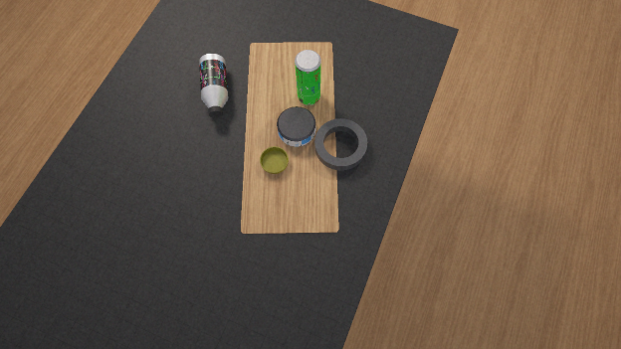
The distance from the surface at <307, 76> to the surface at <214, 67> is 226mm.
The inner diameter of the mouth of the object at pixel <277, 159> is 57mm.
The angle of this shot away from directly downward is 21 degrees.
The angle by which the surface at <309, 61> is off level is 0 degrees.
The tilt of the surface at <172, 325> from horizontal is 0 degrees.
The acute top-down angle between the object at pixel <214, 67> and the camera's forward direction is 6 degrees.
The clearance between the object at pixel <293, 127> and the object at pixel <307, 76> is 23mm.
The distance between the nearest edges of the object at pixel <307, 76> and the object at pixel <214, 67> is 155mm.
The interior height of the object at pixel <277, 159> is 13mm.
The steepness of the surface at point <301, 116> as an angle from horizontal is 0 degrees.
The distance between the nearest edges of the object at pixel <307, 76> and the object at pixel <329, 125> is 63mm.
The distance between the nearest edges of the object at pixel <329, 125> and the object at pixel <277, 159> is 61mm.
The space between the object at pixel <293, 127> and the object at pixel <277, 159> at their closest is 17mm.
